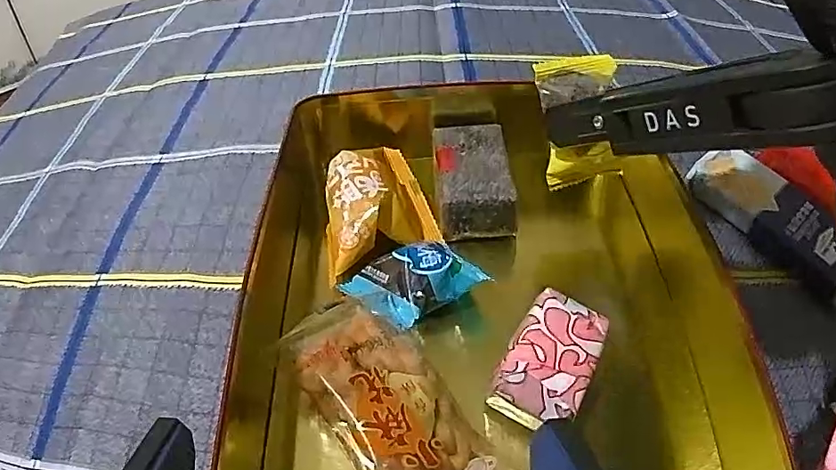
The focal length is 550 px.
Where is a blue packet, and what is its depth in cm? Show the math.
Location: (413, 281)
Edge pixels: (395, 250), (431, 310)
Apparent size = sqrt((431 - 395)^2 + (310 - 250)^2) = 70 px
True size: about 2.9 cm
Depth = focal length * true size / apparent size = 550 * 2.9 / 70 = 22.8 cm
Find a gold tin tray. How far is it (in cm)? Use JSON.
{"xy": [680, 409], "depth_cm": 18.7}
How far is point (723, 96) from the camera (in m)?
0.107
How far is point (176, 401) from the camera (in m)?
0.220
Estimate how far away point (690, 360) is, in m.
0.195
